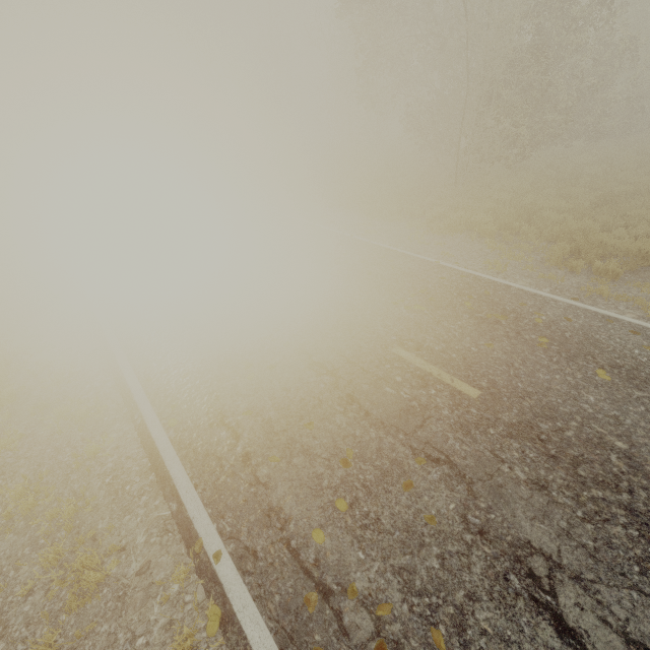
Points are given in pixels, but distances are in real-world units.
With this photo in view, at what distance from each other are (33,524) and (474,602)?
16.0 ft

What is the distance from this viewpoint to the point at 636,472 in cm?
350

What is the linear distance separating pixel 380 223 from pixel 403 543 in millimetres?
10440

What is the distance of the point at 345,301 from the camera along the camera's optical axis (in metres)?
6.97

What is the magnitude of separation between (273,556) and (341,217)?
1159cm

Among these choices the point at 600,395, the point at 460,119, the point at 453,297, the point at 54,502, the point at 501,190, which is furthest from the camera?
the point at 460,119

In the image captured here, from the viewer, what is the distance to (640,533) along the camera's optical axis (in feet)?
9.98

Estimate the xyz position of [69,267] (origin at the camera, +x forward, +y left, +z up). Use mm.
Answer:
(10648, 8369, 1880)

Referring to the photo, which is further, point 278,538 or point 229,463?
point 229,463

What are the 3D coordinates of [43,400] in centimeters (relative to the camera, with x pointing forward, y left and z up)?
(566, 491, -132)

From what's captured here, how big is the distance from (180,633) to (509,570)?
3023mm

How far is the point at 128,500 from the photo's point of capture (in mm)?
4023

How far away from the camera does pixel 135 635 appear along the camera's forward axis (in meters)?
2.98

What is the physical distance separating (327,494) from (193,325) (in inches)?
181

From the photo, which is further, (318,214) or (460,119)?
(460,119)

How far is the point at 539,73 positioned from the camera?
12.1 metres

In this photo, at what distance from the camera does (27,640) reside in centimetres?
288

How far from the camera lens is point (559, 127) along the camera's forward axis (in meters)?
16.8

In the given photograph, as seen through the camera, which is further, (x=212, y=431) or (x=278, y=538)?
(x=212, y=431)

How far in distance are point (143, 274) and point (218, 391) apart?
5887mm

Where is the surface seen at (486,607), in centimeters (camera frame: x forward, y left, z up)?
(274, -136, -238)

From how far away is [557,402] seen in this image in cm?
434

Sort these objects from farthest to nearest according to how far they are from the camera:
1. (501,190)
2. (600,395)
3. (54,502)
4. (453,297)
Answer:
(501,190) → (453,297) → (600,395) → (54,502)
